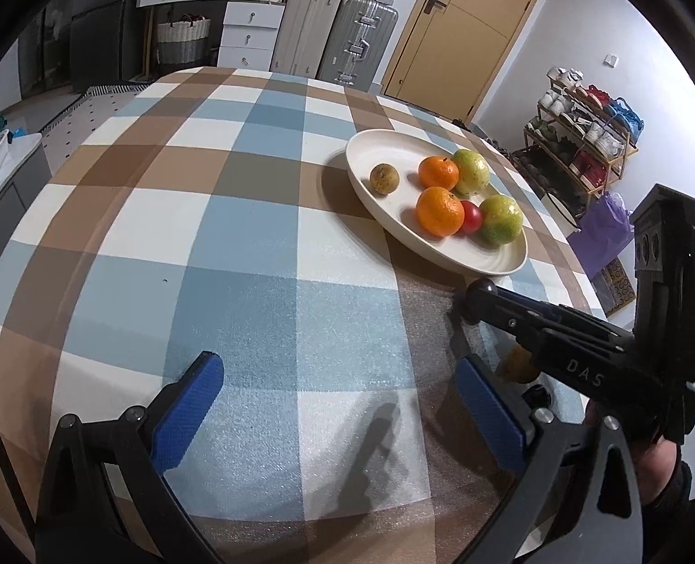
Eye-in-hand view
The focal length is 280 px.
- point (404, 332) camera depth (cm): 16.5
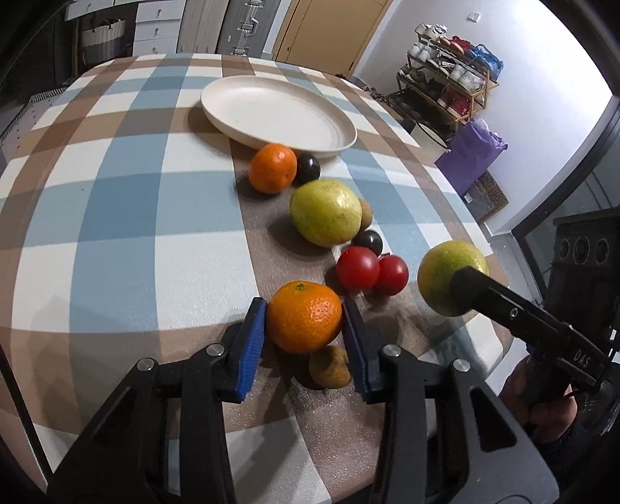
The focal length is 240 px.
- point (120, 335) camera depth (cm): 9.9
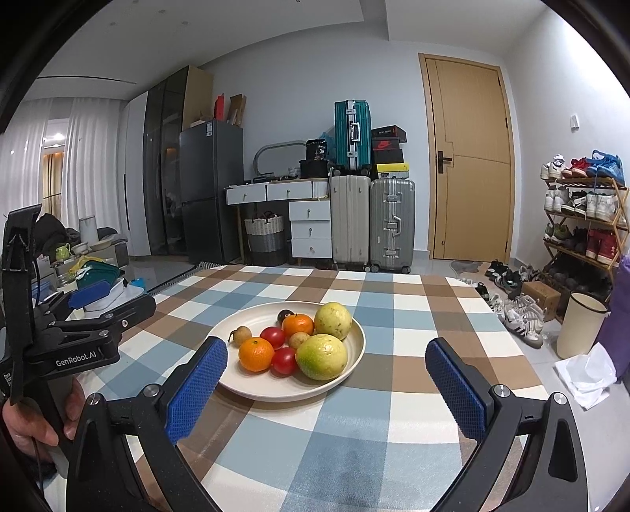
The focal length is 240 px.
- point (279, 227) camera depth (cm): 205.4
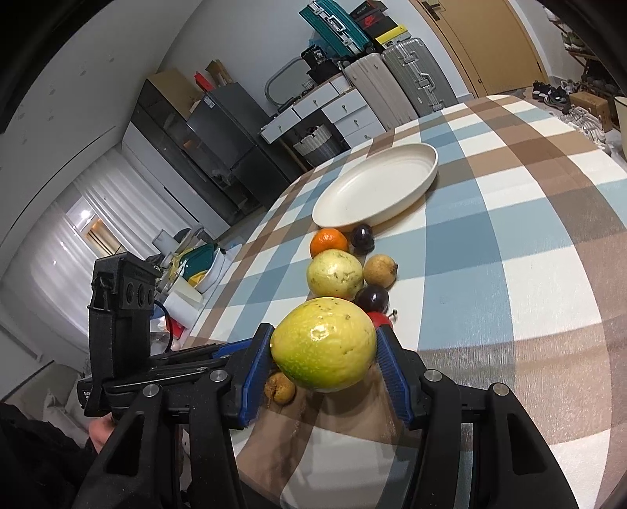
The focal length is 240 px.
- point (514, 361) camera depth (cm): 9.8
